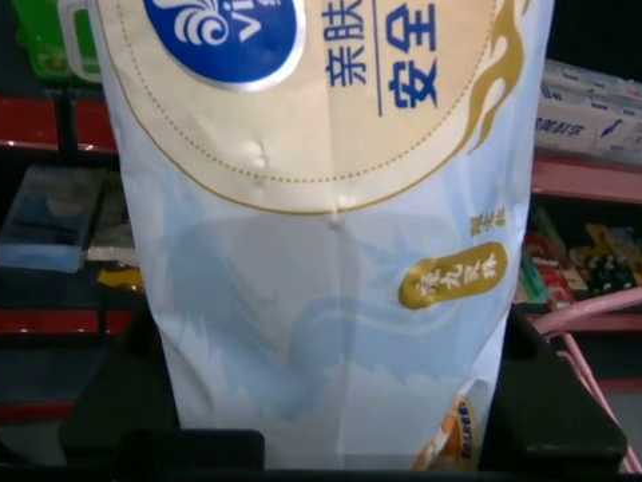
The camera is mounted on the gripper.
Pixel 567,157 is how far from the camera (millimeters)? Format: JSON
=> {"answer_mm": 521}
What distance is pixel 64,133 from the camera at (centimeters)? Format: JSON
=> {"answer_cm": 34.7}
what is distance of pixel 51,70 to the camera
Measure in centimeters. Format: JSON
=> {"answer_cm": 32.2}
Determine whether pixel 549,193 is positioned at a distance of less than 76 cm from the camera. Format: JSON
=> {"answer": true}
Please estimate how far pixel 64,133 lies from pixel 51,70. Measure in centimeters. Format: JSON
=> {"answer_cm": 4.9}
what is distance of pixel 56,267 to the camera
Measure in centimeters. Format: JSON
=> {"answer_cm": 65.6}
